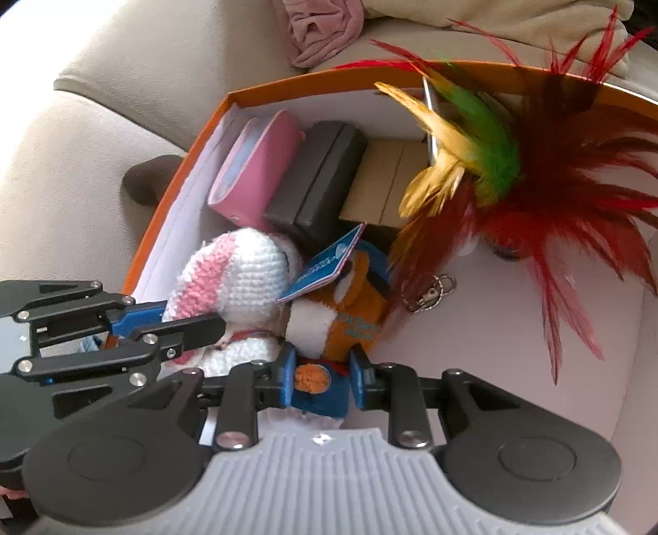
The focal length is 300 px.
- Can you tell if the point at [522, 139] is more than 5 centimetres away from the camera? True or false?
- true
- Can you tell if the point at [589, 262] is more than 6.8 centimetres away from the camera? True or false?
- true
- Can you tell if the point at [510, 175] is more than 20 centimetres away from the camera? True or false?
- false
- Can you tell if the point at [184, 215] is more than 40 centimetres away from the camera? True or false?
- false
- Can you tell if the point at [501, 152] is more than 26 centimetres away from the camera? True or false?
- false
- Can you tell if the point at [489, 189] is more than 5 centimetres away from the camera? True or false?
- true
